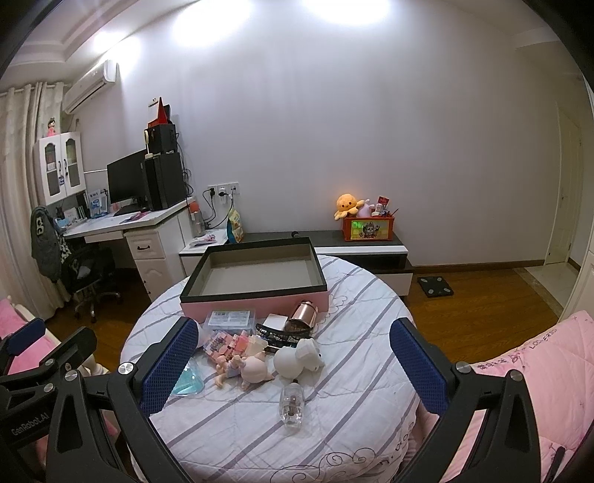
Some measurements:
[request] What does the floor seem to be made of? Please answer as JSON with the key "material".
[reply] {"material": "wood"}
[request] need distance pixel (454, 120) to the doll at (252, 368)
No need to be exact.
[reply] 195 centimetres
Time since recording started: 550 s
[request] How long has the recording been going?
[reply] 550 seconds
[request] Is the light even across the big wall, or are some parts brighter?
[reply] It's uneven, with very bright glowing patches near the top of the wall.
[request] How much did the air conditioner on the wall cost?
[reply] I can't tell its price from the photo.
